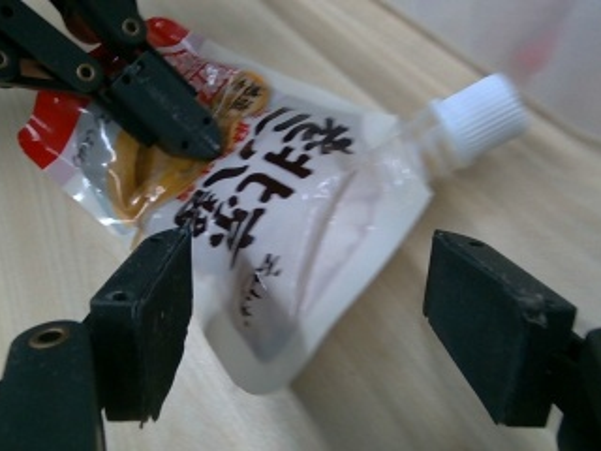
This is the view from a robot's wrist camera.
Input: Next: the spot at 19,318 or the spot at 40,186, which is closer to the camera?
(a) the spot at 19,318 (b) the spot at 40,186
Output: (a) the spot at 19,318
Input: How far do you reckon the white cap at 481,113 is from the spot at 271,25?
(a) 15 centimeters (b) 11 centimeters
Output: (b) 11 centimeters
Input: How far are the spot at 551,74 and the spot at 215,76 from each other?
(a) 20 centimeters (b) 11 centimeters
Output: (b) 11 centimeters
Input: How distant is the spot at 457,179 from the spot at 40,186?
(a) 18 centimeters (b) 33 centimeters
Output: (a) 18 centimeters
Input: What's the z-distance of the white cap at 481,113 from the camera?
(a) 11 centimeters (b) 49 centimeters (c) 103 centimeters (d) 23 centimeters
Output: (a) 11 centimeters
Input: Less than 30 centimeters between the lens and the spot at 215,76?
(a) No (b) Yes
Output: (b) Yes
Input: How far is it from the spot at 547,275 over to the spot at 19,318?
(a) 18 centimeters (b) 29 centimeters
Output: (a) 18 centimeters
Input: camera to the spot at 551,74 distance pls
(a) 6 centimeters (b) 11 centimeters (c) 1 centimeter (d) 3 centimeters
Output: (b) 11 centimeters
